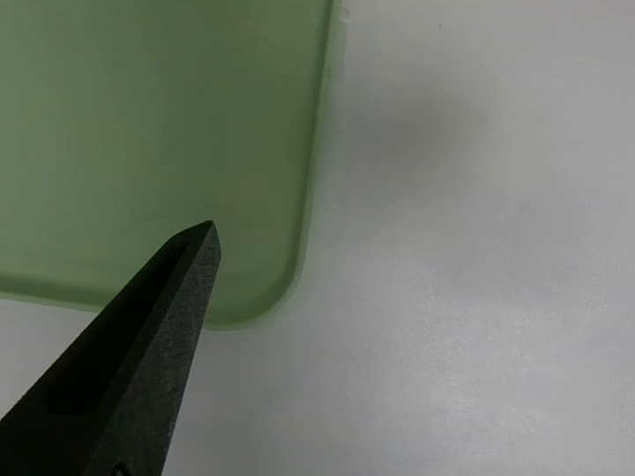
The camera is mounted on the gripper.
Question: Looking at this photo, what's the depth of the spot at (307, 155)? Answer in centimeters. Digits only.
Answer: 24.7

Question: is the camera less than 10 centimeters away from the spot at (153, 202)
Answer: Nope

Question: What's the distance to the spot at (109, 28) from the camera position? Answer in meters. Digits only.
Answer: 0.251

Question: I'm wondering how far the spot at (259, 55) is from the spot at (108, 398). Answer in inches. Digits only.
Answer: 7.7

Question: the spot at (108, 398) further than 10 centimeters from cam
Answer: Nope

